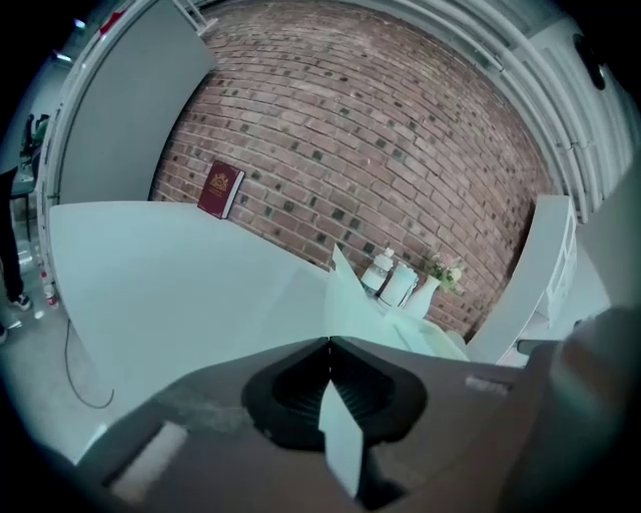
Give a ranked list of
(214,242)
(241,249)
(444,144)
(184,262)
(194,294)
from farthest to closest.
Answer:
(444,144)
(241,249)
(214,242)
(184,262)
(194,294)

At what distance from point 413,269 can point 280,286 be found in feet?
1.873

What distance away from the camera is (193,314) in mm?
172

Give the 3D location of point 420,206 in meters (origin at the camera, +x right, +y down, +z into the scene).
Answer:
(0.400, -0.223, 0.556)

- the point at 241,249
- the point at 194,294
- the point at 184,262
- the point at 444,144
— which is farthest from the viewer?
the point at 444,144

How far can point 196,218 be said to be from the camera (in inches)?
16.91

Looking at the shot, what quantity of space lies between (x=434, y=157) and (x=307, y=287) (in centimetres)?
74.4

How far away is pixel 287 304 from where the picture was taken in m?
0.319

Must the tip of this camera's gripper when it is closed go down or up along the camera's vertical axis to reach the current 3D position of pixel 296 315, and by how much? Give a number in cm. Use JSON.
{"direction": "down", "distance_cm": 6.3}

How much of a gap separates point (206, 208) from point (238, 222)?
0.505 ft

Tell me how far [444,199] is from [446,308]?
1.852ft

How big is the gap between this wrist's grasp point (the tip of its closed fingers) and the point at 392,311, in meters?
0.419

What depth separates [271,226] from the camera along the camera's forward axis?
59.0cm

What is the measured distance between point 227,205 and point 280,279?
414mm

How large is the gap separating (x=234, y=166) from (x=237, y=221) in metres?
0.239

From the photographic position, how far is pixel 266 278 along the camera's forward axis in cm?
36.5

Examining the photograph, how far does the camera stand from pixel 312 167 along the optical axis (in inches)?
20.88

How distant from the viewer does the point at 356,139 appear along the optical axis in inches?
19.55

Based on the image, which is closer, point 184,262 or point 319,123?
point 184,262

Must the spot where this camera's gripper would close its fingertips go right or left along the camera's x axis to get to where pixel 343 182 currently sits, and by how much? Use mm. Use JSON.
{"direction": "right", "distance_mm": 61}

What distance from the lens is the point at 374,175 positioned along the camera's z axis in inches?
20.97

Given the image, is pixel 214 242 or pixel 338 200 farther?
pixel 338 200

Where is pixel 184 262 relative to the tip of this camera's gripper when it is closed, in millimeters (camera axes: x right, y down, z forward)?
(-299, -48, 136)

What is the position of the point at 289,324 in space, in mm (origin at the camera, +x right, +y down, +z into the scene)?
(-67, 122, 268)

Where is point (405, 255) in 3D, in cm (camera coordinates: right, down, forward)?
(34.8, -1.5, 61.1)

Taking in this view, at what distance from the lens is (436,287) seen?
52.2 cm

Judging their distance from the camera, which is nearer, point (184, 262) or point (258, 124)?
point (184, 262)
